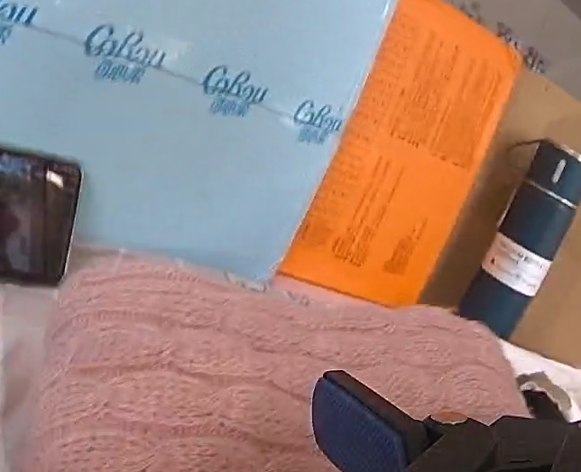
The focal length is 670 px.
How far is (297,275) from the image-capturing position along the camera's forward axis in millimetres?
627

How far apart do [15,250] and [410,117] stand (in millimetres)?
391

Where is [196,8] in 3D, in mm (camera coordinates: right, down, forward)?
(-53, -137, 389)

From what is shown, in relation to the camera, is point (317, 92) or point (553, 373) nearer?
point (317, 92)

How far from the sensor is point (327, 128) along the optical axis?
1.679ft

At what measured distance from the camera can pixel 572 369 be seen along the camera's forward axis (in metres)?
0.62

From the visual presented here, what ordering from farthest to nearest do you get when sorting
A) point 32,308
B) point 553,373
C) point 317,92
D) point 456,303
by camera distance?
point 456,303, point 553,373, point 317,92, point 32,308

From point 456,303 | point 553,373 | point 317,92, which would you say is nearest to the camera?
point 317,92

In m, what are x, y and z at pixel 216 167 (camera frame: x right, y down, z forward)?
(-0.050, -0.046, 0.455)

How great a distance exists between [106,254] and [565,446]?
36.4cm

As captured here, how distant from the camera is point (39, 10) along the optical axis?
324 mm

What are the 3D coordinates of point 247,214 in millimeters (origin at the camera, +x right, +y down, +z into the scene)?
(-31, -16, 496)

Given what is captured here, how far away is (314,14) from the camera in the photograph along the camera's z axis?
0.45 m

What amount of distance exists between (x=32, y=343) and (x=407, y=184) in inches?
17.25

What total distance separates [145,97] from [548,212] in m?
0.42

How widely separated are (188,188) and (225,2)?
0.413 ft

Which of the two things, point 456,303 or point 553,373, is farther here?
point 456,303

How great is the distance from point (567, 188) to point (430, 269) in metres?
0.17

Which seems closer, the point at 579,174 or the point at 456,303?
the point at 579,174

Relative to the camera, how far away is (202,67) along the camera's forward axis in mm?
411

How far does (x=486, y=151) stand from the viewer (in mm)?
662

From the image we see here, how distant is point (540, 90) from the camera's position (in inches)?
26.38

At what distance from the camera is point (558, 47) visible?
18.850 feet
